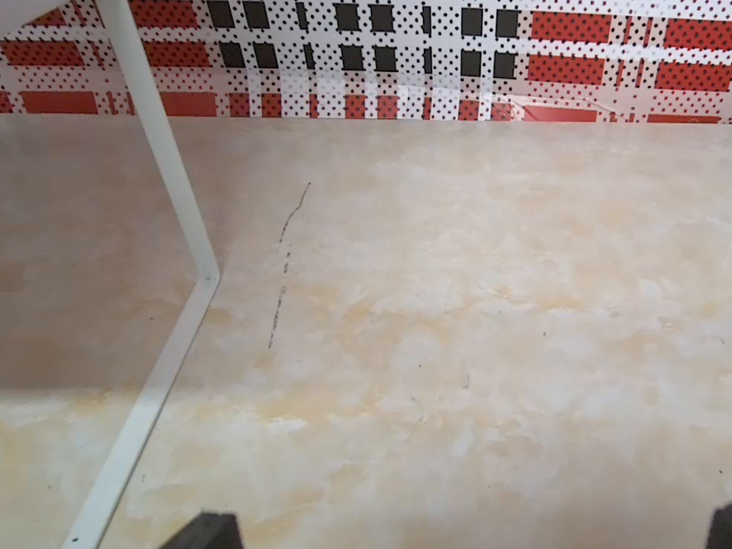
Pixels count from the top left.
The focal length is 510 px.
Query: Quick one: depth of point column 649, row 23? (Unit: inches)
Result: 15.4 inches
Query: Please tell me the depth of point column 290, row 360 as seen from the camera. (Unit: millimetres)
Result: 274 millimetres
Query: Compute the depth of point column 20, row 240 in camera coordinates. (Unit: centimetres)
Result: 37.9 centimetres
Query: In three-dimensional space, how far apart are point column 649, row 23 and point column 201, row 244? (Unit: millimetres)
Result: 387 millimetres
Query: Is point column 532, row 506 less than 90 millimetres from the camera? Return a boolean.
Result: False
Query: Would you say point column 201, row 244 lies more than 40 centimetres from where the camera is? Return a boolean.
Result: False
